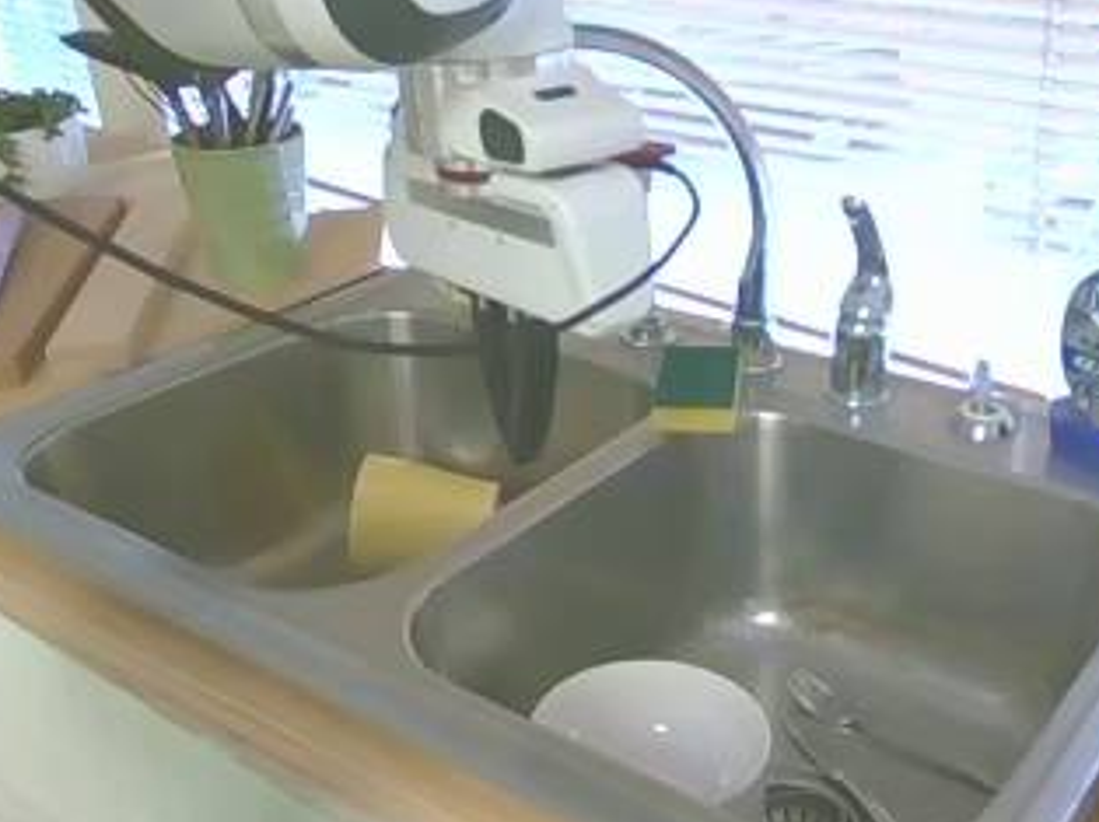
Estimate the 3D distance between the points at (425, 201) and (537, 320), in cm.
9.5
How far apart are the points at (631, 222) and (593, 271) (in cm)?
3.1
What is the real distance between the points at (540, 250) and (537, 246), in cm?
0.3
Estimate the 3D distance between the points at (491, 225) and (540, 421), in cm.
11.7
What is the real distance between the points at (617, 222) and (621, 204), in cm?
0.8
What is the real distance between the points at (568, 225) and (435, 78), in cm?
9.8
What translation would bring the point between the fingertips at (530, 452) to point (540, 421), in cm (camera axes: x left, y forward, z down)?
-0.8, -1.5, -1.8
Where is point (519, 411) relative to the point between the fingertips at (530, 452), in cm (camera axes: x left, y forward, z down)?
0.2, -2.8, -2.4
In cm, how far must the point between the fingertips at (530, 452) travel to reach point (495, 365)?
5.5
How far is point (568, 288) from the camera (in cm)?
64.6
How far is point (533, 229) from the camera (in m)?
0.66
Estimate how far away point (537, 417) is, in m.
0.74
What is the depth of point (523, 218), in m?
0.67
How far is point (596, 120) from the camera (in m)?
0.63
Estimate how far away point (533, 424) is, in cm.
74.5
